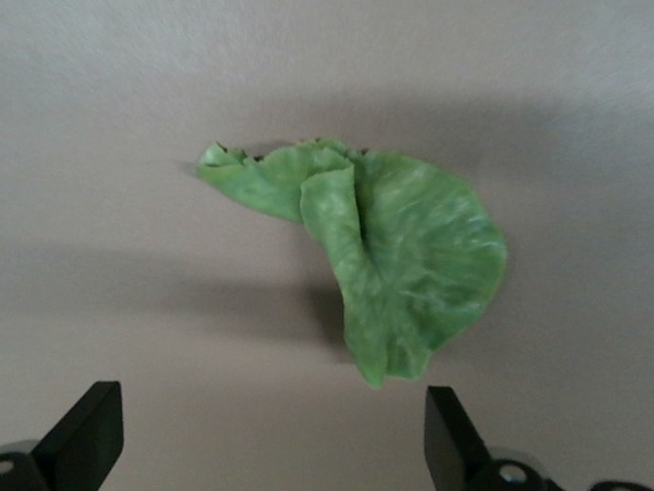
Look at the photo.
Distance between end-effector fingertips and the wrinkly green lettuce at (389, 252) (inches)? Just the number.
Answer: 4
